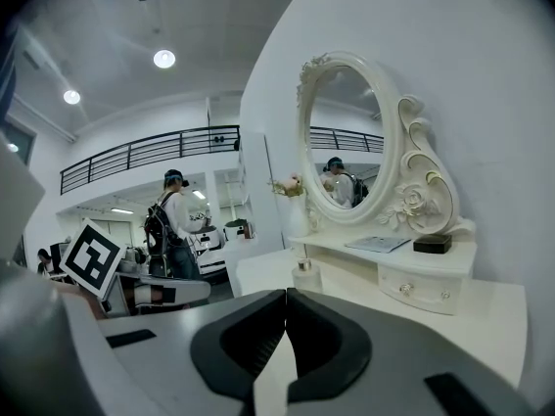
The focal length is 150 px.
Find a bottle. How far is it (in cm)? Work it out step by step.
Position in the image: (307, 272)
Endpoints: (293, 277), (320, 275)
Size in the image = sqrt((320 - 293)**2 + (277 - 275)**2) = 27 px
Real size ~ 6.0 cm
Distance = focal length * real size / size in the image = 150 * 6.0 / 27 = 33.3 cm
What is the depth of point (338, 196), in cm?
59.1
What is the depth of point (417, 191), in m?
0.257
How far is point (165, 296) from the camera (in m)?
0.132
